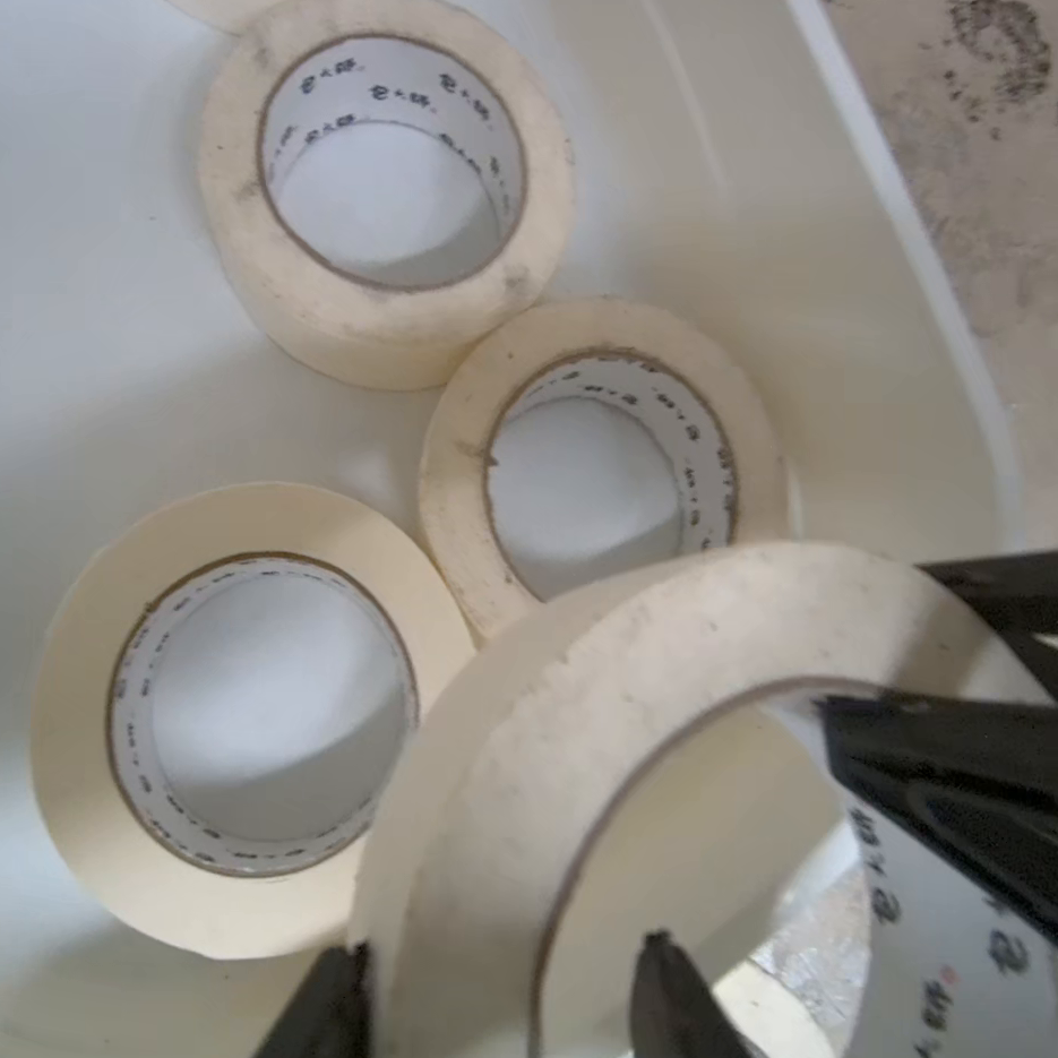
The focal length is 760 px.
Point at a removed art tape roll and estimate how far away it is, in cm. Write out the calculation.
Location: (364, 53)
Edges: (247, 29), (504, 320)
Size in the image = √((504 - 247)² + (320 - 29)²) = 388 px
Actual size ≈ 11.2 cm
Distance = focal length · actual size / size in the image = 760 · 11.2 / 388 = 21.9 cm
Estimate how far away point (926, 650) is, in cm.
10.7
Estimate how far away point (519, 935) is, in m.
0.086
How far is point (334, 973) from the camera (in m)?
0.087
